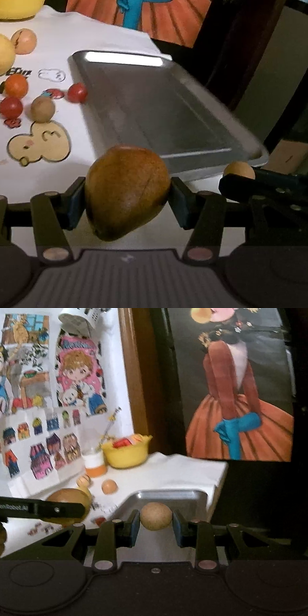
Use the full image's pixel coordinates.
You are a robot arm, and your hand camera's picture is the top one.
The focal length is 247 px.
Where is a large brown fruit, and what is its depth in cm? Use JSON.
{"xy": [128, 192], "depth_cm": 11.7}
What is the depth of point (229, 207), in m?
0.10
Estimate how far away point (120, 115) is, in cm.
29.7
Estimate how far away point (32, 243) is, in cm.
14.1
